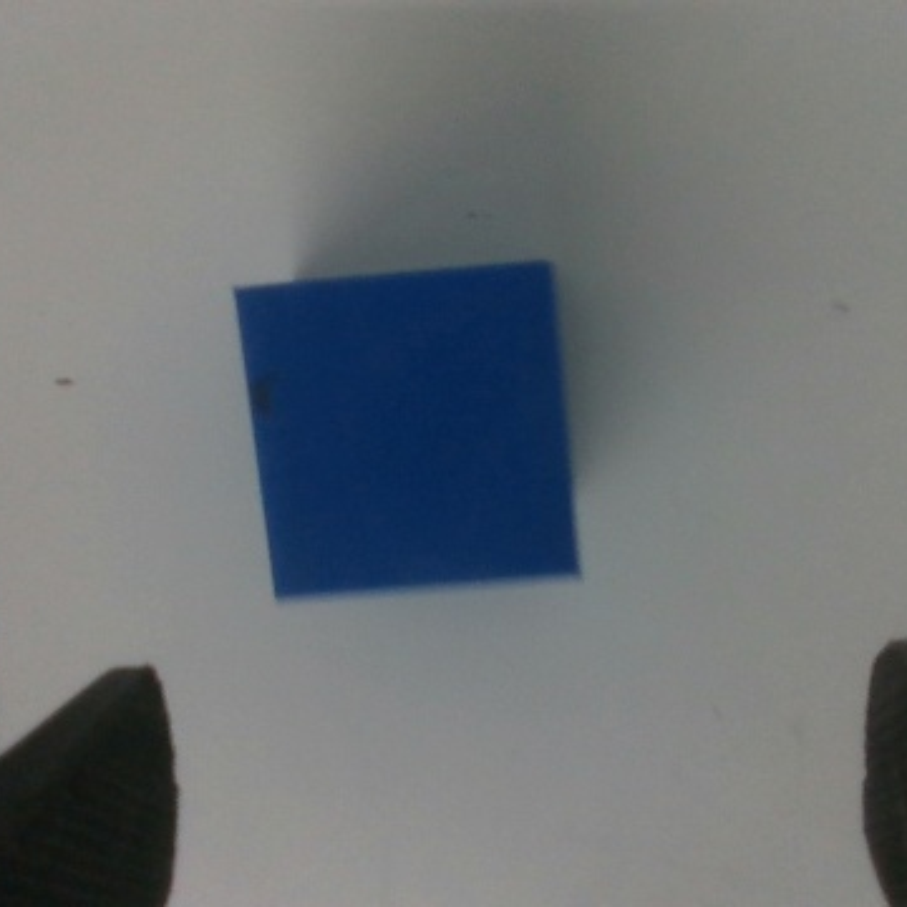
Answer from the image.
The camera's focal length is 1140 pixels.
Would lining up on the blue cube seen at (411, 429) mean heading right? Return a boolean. False
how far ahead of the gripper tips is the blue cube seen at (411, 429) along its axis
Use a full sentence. In the gripper's forward direction, the gap from the tips to the blue cube seen at (411, 429) measures 67 mm.
